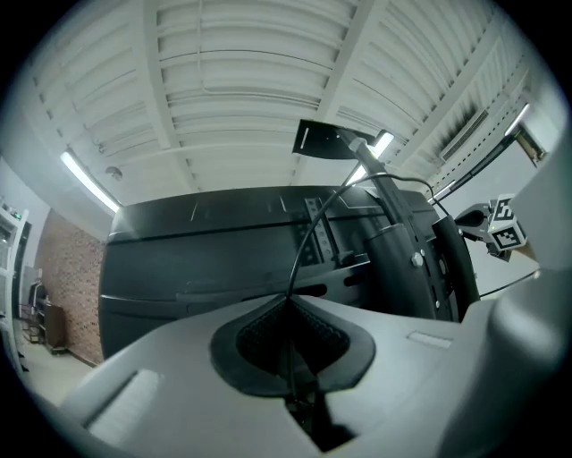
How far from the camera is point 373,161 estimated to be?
0.799ft

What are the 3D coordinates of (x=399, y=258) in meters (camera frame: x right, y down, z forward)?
(0.106, 0.027, 0.101)

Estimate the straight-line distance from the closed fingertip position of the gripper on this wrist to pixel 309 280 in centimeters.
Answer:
2.7

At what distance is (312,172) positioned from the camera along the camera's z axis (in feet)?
5.569

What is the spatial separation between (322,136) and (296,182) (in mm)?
1624

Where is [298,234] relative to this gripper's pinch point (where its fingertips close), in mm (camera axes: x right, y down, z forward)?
(15, -43, 132)

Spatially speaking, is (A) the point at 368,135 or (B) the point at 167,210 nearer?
(B) the point at 167,210

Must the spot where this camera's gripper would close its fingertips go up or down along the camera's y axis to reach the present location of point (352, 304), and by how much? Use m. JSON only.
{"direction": "down", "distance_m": 0.030}

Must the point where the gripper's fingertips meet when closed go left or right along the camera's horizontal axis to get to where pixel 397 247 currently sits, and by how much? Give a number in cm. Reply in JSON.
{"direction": "right", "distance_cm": 9.7}

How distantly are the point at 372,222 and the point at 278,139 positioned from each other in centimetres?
148.7

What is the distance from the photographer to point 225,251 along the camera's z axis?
207 millimetres

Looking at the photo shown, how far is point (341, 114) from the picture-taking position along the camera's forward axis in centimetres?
114.2

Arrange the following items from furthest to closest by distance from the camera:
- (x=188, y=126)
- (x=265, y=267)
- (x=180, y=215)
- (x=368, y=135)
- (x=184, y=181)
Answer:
1. (x=184, y=181)
2. (x=188, y=126)
3. (x=368, y=135)
4. (x=180, y=215)
5. (x=265, y=267)

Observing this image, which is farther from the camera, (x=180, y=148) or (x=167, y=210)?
(x=180, y=148)

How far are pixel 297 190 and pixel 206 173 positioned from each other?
172.0cm

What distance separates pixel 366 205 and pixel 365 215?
0.151 feet

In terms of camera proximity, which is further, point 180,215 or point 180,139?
point 180,139

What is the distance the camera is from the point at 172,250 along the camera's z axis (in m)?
0.193

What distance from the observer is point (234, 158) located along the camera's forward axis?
1.456m

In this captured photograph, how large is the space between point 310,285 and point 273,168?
184.1 centimetres

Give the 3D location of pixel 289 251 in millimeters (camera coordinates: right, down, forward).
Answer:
(6, 37, 221)

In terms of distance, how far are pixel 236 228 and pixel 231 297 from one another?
0.142m

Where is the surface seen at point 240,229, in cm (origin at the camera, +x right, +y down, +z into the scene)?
(-7.9, 0.0, 23.3)

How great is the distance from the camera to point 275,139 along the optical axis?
135.2 centimetres

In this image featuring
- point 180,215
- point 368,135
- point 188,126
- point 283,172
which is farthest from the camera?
point 283,172

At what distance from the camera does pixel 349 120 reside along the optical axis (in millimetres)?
1203

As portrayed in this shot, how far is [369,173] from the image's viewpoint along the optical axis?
22.5 cm
